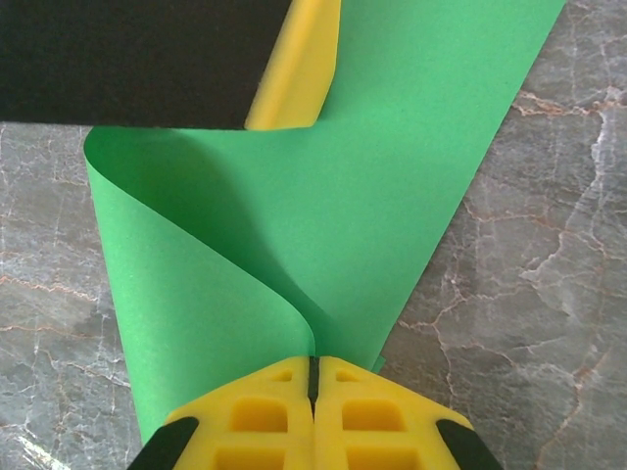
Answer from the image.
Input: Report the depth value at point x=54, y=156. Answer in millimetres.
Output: approx. 117 mm
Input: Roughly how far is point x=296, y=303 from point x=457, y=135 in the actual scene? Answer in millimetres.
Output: approx. 55 mm
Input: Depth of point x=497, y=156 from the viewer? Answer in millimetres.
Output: approx. 87 mm
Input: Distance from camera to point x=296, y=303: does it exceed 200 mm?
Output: no
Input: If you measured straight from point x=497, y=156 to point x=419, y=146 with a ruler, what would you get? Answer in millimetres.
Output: approx. 18 mm
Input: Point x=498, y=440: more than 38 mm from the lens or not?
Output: yes
